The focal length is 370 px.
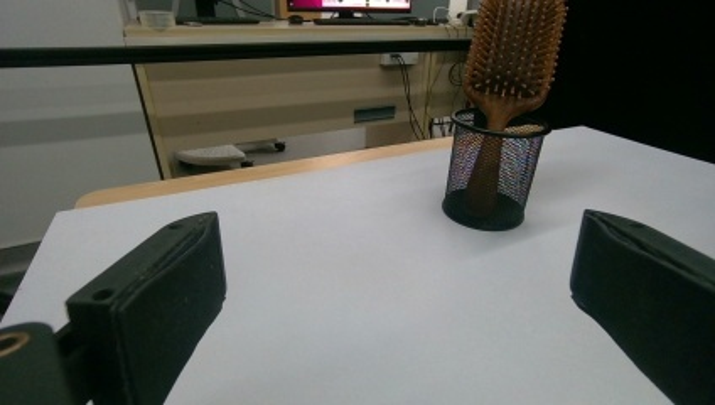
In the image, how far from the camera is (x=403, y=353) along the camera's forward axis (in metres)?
0.22

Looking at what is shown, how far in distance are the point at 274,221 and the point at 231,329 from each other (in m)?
0.14

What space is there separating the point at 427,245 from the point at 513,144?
4.47 inches

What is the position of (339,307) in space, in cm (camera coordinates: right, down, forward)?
(-1.3, 7.4, 25.8)

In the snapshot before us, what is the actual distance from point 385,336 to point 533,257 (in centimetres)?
16.0

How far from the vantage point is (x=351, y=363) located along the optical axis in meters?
0.22

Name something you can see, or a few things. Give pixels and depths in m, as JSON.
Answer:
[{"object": "cup", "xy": [493, 172], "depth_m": 0.326}, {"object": "hairbrush", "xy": [513, 51], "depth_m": 0.342}]

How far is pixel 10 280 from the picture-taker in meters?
1.23

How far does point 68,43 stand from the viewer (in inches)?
41.18

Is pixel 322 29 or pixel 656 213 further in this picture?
pixel 322 29

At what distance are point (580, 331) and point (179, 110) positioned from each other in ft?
4.51

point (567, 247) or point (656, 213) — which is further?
point (656, 213)

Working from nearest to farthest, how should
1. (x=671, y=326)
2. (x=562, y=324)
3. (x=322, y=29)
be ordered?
(x=671, y=326)
(x=562, y=324)
(x=322, y=29)

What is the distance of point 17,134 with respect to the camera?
109.4cm

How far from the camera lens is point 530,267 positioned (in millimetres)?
302

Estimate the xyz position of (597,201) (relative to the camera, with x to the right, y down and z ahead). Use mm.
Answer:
(269, -1, 408)

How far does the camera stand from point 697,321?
63 mm

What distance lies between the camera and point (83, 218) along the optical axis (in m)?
0.36
